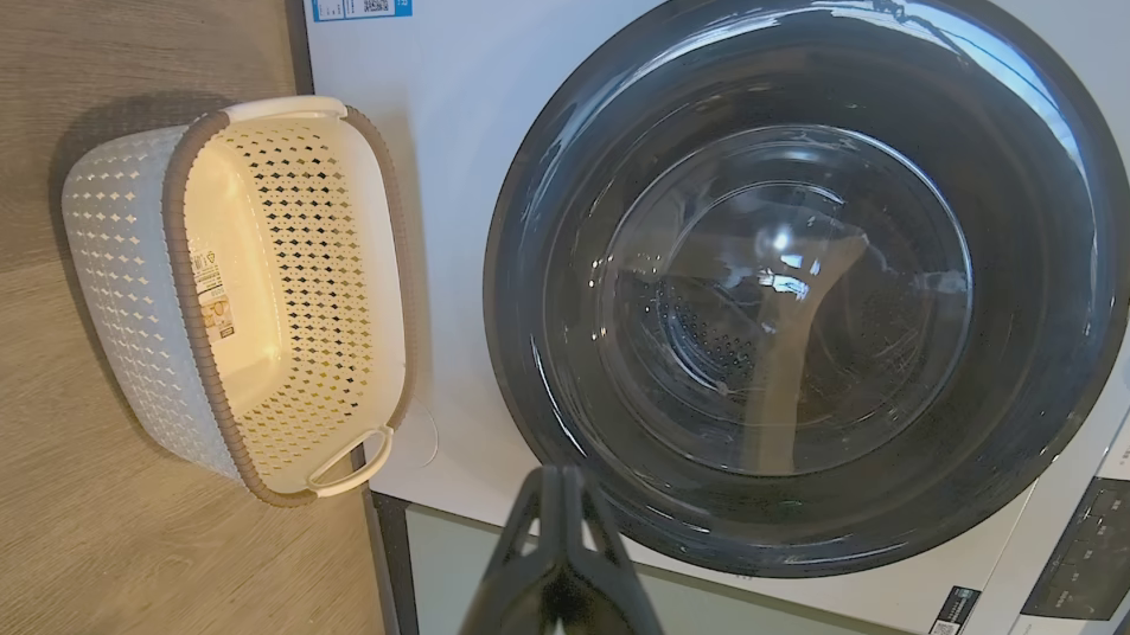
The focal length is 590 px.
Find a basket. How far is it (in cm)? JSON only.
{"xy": [232, 232], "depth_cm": 56.0}
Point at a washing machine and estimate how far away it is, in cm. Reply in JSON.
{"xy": [866, 256], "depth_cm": 49.1}
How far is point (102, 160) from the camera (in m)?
0.365
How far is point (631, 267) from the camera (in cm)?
54.0
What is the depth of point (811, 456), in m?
0.543
